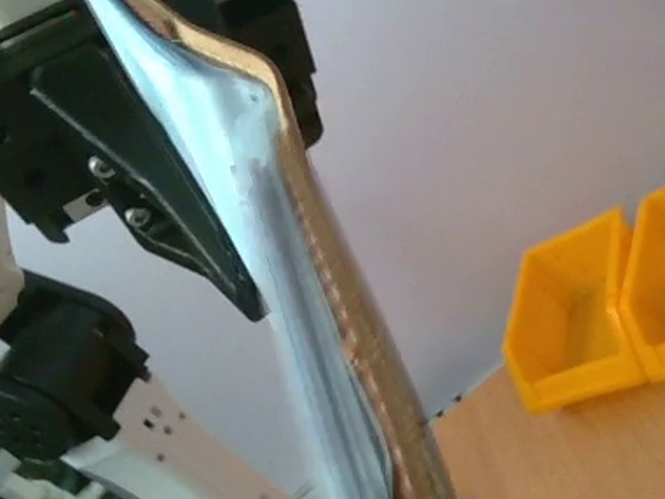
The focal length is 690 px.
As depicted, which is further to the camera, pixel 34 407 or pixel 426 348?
pixel 426 348

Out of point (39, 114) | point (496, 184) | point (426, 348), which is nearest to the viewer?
point (39, 114)

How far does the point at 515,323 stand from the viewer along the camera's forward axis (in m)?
0.647

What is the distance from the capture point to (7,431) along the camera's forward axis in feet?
1.355

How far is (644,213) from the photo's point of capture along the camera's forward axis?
60.2cm

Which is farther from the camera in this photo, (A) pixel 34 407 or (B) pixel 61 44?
(A) pixel 34 407

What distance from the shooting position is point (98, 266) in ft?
2.510

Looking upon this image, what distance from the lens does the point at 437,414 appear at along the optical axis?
81.3 centimetres

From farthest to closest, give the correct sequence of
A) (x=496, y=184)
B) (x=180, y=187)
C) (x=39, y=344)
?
(x=496, y=184) → (x=39, y=344) → (x=180, y=187)

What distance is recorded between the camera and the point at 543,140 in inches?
28.84

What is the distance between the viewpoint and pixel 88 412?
1.356 feet

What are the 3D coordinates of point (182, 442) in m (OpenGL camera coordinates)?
(-0.100, -0.130, -0.463)

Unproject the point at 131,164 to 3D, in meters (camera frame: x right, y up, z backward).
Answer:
(-0.047, 0.020, -0.168)

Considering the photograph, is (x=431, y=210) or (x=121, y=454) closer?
(x=121, y=454)

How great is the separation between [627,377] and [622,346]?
0.028 m

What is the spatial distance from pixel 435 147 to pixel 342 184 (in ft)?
0.346

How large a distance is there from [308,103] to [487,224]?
566 millimetres

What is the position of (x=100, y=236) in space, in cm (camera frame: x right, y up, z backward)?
(-24.5, 1.3, -75.3)

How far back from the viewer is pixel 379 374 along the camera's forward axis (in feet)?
0.251

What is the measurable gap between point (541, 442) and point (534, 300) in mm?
143

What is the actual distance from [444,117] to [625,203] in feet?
0.776

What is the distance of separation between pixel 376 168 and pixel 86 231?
1.028 feet

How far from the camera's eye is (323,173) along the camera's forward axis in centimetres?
73.7
